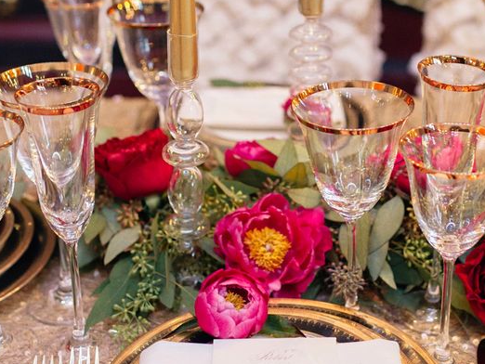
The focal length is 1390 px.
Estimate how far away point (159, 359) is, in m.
1.16
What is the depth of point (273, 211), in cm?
129.8
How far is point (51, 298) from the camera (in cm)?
134.5
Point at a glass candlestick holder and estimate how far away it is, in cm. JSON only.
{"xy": [185, 153], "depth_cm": 130.3}
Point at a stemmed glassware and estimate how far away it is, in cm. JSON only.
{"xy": [63, 162], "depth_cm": 120.3}
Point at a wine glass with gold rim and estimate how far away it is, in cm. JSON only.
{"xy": [352, 150], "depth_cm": 120.6}
